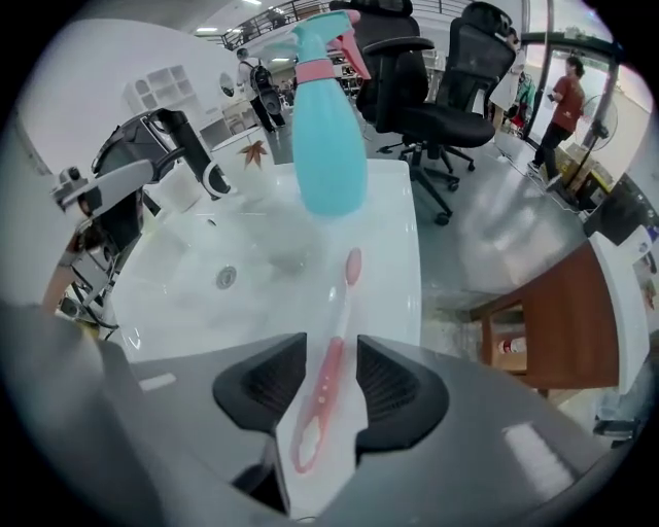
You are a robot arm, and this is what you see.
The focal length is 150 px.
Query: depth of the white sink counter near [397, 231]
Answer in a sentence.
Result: The camera is 0.151 m from the white sink counter near [397, 231].
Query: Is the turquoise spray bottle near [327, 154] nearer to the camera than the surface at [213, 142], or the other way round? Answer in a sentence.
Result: That would be the turquoise spray bottle near [327, 154].
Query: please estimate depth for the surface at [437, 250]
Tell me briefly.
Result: Maybe 0.634 m.
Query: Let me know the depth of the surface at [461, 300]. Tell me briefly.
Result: 0.579 m.
